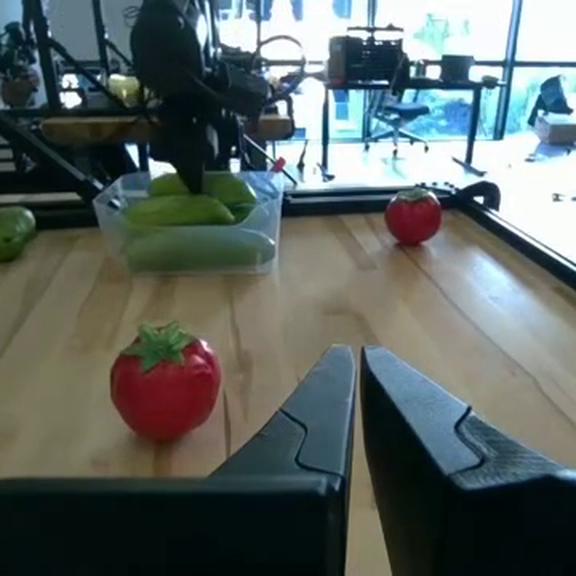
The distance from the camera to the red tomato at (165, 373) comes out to 305 mm.
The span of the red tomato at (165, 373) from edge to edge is 63 mm.
